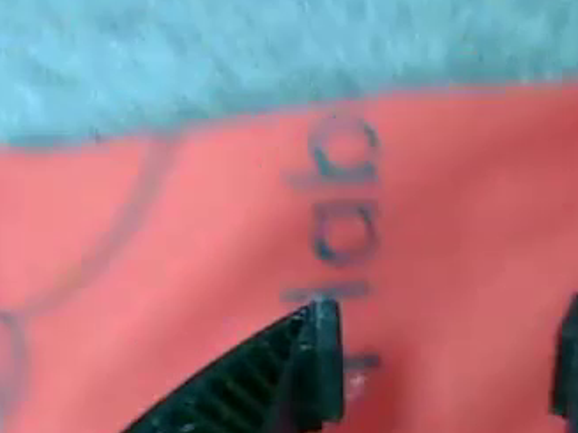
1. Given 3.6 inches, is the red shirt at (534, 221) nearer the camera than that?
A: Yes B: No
B
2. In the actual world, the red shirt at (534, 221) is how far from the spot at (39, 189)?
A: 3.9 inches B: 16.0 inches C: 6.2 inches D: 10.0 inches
A
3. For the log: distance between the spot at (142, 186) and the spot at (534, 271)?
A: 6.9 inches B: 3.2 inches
B
